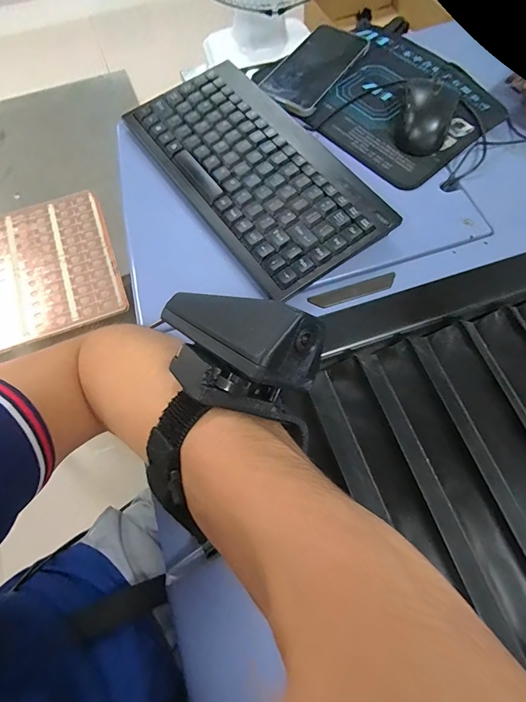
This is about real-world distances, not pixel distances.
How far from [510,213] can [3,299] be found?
80.1 centimetres

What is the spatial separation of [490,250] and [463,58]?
323 mm

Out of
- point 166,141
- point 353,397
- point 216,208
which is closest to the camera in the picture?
point 353,397

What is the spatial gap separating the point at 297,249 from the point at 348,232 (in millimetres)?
49

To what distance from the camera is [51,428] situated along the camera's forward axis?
19.4 centimetres

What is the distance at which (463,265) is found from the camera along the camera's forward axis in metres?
0.34

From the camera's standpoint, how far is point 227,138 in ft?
1.24

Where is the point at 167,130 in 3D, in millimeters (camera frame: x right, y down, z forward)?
(-103, -238, 389)

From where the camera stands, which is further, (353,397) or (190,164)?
(190,164)

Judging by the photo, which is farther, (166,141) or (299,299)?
(166,141)

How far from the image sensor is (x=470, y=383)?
31.2 cm

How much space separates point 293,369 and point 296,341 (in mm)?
10

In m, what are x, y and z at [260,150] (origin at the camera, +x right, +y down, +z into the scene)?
(-0.002, -0.205, 0.368)

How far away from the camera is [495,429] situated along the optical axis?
301mm

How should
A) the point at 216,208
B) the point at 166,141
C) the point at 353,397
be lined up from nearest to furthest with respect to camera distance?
1. the point at 353,397
2. the point at 216,208
3. the point at 166,141

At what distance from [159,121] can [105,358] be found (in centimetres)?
31.2

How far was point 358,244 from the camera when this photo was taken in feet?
1.09

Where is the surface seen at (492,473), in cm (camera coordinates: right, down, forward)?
(18.4, 9.8, 28.8)

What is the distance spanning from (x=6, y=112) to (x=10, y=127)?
34 millimetres

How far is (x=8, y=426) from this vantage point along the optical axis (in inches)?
6.72

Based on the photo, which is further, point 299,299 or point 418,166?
point 418,166

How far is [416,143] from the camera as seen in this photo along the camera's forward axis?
0.39 metres

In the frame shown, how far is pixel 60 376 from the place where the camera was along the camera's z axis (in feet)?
0.65
